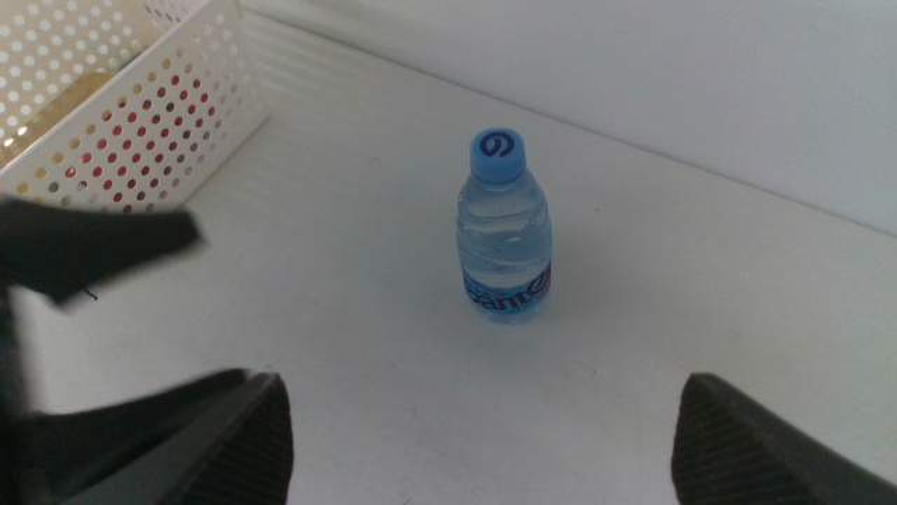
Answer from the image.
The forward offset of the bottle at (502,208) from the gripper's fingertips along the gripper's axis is 25 cm.
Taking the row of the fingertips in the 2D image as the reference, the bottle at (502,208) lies above it.
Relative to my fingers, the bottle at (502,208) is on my right.
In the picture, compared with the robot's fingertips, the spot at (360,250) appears higher.
